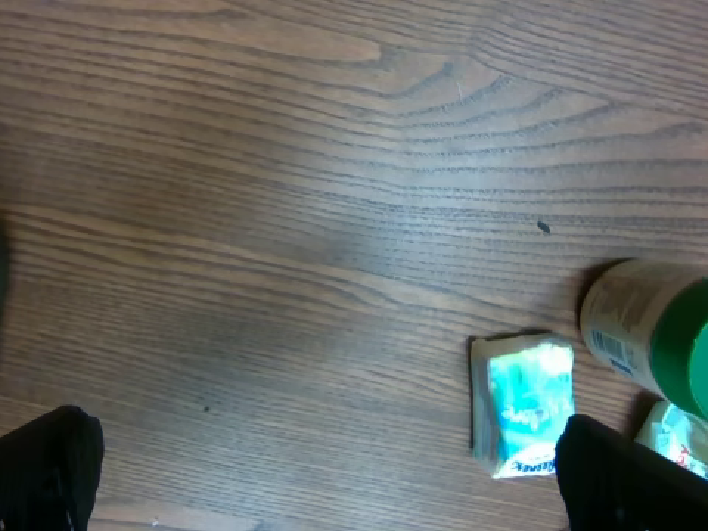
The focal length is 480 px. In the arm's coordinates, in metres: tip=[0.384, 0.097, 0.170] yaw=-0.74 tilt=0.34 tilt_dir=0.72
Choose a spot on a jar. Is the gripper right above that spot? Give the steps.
Jar: at (689, 326)
Spot straight below the gripper: (311, 290)
Gap right in the picture ~ 0.158 m
Gap up in the picture ~ -0.001 m
Picture right, in the arm's axes = (cos(yaw), sin(yaw)) = (cos(-0.74), sin(-0.74)) = (0.738, -0.674)
Picture up, in the arm's axes = (-sin(yaw), cos(yaw)) = (0.674, 0.738)
Move = gap right * picture right + gap up * picture up = 0.158 * (0.738, -0.674) + (-0.001) * (0.674, 0.738) = (0.116, -0.107) m
New position = tip + move = (0.384, 0.097) + (0.116, -0.107) = (0.500, -0.010) m
Distance to move = sqrt(0.116**2 + (-0.107)**2) = 0.158 m
Lined up (within 0.02 m)? 0.158 >= 0.02, so no
